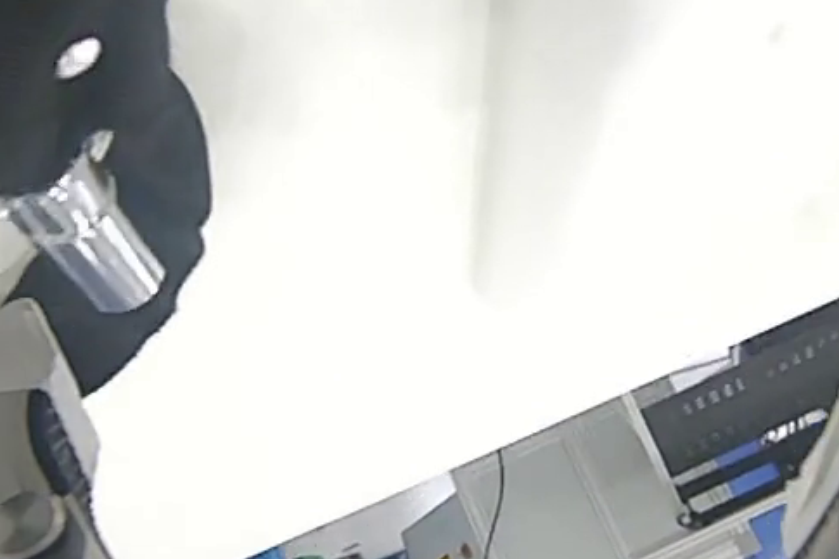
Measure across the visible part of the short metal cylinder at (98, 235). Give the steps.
True size ≈ 1.6 cm
Edges: (54, 264), (127, 217)
Size in the image = √((127 - 54)² + (264 - 217)²) = 87 px
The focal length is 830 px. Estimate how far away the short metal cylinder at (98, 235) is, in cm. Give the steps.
Depth = focal length × true size / size in the image = 830 × 1.6 / 87 = 15.3 cm
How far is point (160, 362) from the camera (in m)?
0.287
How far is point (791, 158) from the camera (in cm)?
29.0
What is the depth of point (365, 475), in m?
0.522
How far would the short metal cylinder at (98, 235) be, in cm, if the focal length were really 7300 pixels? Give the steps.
Depth = focal length × true size / size in the image = 7300 × 1.6 / 87 = 134.3 cm
